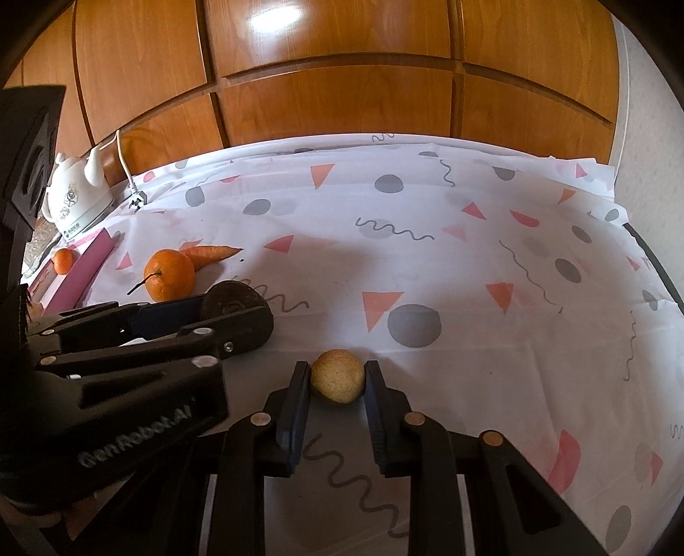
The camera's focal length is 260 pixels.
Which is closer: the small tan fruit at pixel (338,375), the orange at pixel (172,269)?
Closer: the small tan fruit

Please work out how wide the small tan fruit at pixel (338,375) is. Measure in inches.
Looks like 0.9 in.

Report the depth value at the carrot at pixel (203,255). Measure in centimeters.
About 19.3 cm.

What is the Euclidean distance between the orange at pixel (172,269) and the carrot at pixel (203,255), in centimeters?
roughly 4.2 cm

